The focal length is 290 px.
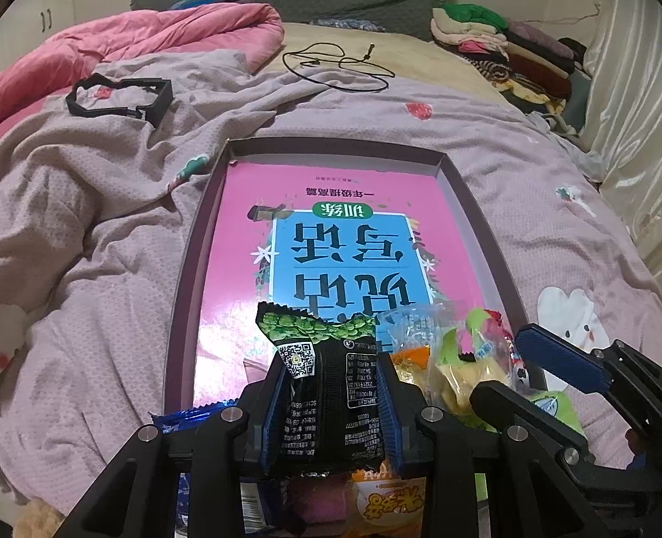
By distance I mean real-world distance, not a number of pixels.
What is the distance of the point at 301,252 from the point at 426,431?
161 mm

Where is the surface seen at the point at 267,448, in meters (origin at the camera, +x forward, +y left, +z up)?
(0.065, 0.017, -0.048)

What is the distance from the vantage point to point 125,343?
157mm

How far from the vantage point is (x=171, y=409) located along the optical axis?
12.0 cm

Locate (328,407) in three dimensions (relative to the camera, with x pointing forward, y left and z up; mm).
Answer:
(92, 1, -48)

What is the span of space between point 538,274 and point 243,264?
0.26 meters

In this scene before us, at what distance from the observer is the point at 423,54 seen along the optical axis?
884mm

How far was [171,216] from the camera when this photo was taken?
0.22 meters

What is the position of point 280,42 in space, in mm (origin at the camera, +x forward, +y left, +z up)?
(652, 153, 680)

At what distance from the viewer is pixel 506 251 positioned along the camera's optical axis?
0.783 feet

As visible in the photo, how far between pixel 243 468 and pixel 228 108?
1.315ft

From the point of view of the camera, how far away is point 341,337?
106 millimetres

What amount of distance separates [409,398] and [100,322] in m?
0.21

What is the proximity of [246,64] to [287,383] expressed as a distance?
23.48 inches

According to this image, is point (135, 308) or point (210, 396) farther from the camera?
point (135, 308)

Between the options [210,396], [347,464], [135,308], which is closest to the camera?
[347,464]

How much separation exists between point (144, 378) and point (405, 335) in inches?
6.42

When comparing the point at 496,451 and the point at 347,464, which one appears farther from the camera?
the point at 347,464

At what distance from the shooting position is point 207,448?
5.9 centimetres

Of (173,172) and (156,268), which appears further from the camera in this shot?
(173,172)

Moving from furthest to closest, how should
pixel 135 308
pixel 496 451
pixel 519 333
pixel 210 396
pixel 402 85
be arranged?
pixel 402 85 → pixel 135 308 → pixel 210 396 → pixel 519 333 → pixel 496 451

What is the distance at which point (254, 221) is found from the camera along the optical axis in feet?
0.73

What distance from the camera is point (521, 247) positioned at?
0.796 ft
